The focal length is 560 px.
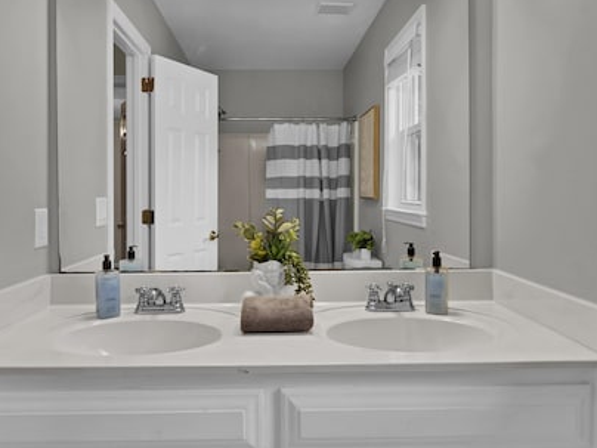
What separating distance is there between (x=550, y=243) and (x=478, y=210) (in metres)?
0.39

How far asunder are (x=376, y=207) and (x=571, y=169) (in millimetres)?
616

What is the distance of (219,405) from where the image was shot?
1.21 metres

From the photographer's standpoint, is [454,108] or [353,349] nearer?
[353,349]

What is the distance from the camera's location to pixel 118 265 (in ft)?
6.01

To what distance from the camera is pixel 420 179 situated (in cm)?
186

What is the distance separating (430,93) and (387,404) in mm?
1051

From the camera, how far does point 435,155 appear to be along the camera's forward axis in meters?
1.86

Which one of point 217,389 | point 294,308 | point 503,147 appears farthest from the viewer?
point 503,147

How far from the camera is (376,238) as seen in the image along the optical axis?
1859mm

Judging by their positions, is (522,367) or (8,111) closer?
(522,367)

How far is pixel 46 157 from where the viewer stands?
5.77ft

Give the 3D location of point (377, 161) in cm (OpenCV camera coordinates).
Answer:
(26, -20, 184)

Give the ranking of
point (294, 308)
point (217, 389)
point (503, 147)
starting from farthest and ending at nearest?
1. point (503, 147)
2. point (294, 308)
3. point (217, 389)

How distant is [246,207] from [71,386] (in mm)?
831

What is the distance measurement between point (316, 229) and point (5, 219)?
0.94 m

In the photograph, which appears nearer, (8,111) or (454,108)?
(8,111)

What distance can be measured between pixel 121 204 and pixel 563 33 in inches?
54.2

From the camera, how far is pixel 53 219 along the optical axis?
70.1 inches

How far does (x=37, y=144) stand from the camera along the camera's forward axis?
1687 millimetres

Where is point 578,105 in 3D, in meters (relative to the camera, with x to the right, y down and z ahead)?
(0.66, -0.28, 1.34)

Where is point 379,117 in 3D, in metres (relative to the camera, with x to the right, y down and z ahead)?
(0.26, -0.35, 1.84)

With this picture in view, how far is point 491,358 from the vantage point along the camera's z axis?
49.2 inches
